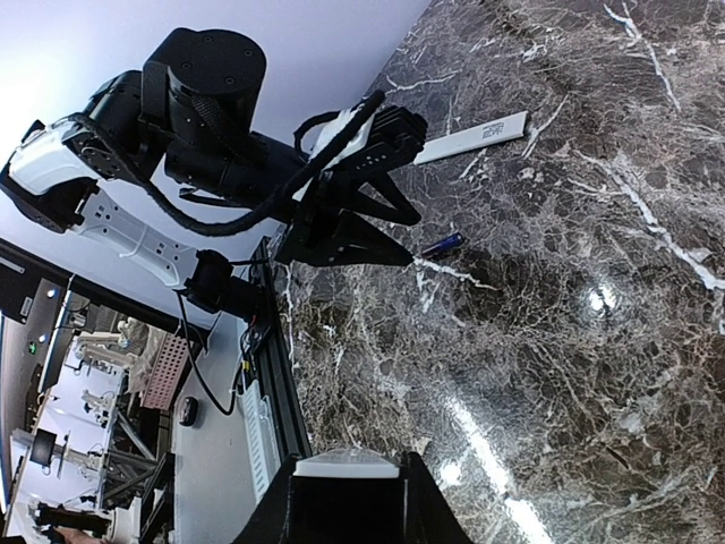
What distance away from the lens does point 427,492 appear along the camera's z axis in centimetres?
7.2

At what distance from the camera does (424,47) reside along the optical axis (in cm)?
55.0

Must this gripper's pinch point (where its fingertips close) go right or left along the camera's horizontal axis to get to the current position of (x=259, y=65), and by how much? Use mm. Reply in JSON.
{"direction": "left", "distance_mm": 52}

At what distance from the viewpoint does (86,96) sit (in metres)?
0.57

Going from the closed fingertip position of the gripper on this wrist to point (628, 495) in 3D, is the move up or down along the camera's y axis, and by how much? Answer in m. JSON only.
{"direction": "down", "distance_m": 0.057}

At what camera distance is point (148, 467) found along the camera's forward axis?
9.505 ft

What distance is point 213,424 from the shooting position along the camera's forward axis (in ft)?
2.05

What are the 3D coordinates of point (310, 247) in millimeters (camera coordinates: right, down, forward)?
(-29, -18, 275)

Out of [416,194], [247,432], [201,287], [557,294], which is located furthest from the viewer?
[201,287]

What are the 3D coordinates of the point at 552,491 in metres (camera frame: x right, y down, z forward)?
(0.110, 0.119, 0.170)

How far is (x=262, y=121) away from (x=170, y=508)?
0.82 metres

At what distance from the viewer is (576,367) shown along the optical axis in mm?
192

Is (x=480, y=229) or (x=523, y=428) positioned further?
(x=480, y=229)

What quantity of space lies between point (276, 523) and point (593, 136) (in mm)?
298

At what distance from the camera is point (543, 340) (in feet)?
0.72

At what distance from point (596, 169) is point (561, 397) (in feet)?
0.51

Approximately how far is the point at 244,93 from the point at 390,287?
0.24m

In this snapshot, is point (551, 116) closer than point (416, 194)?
Yes

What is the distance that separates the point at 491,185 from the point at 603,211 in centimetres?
11.4

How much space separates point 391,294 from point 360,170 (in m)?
0.17

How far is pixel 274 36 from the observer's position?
621mm

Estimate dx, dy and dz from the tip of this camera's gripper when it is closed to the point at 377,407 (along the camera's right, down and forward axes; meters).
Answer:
(0.022, 0.063, 0.224)

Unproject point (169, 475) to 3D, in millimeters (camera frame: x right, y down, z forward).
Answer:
(-423, 469, 749)

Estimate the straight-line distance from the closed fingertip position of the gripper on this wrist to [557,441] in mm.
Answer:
151

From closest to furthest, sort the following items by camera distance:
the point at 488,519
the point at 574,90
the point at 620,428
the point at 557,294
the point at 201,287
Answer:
the point at 620,428
the point at 488,519
the point at 557,294
the point at 574,90
the point at 201,287

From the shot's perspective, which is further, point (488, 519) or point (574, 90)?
point (574, 90)

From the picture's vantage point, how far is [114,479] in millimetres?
2613
